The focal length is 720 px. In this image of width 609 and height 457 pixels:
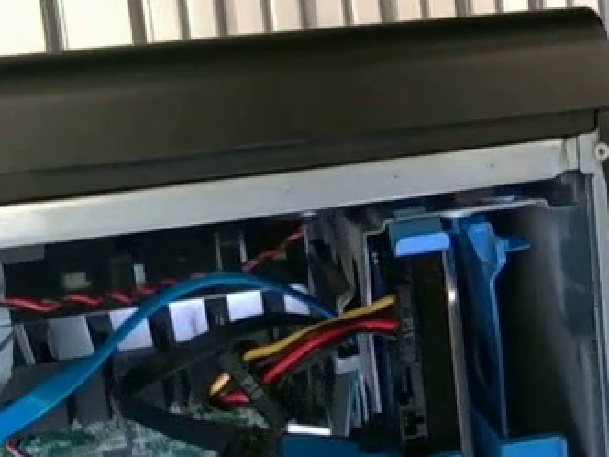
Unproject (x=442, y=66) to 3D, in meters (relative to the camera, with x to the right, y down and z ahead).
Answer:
(0.038, -0.044, 0.193)

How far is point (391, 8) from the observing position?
35.8cm

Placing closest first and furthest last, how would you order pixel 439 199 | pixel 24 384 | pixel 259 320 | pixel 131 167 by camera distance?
pixel 131 167 < pixel 439 199 < pixel 259 320 < pixel 24 384

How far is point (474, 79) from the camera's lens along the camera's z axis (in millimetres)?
194

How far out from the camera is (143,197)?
0.192 meters

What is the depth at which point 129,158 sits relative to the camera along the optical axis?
0.189 meters

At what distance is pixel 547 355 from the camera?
10.29 inches

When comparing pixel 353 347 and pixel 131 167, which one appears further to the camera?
pixel 353 347

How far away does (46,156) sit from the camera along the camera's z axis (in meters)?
0.187

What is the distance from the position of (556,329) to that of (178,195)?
0.144 meters

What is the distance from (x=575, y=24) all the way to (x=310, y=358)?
12.0cm

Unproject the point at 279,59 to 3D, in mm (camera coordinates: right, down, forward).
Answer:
(-6, -45, 191)

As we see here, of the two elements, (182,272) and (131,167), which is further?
(182,272)

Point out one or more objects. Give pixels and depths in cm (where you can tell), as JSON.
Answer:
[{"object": "blue sata cable", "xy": [72, 377]}, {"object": "disk", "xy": [430, 366], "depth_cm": 22.4}]

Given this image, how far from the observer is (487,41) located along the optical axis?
0.196 m

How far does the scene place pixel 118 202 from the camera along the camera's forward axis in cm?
19.1

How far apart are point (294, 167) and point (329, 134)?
1.3cm

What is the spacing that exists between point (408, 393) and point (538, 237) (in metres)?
0.075
